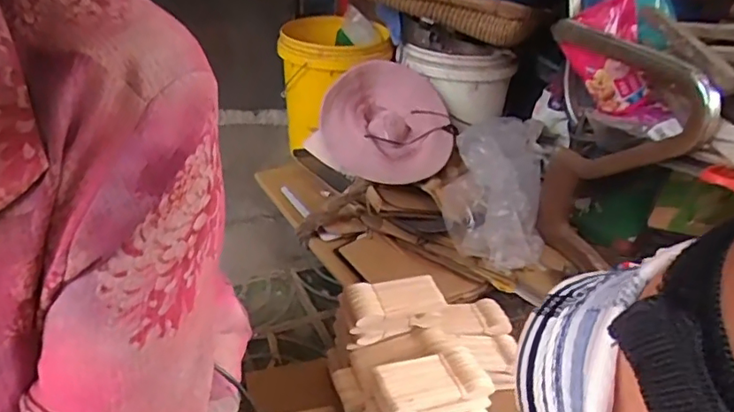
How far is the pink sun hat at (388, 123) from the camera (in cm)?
125.4
